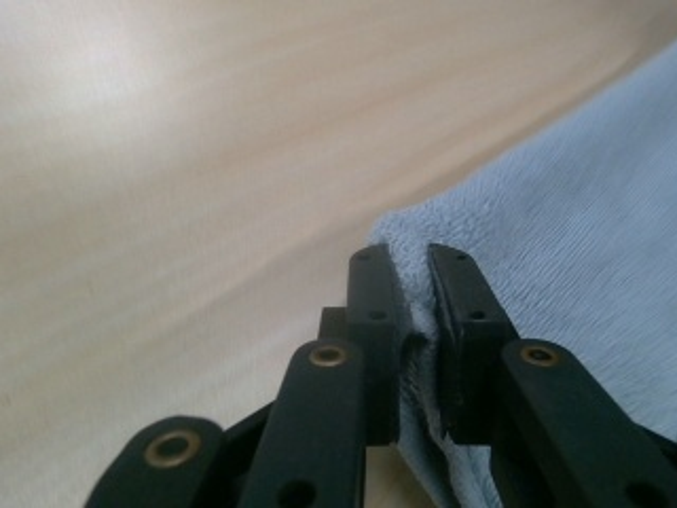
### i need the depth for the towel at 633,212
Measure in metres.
0.176 m

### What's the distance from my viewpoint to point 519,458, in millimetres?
68 mm

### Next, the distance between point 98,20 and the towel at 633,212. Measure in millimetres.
224 mm

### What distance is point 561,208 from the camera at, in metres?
0.167 m

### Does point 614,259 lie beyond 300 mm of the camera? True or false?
false

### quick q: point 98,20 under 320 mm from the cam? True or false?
true

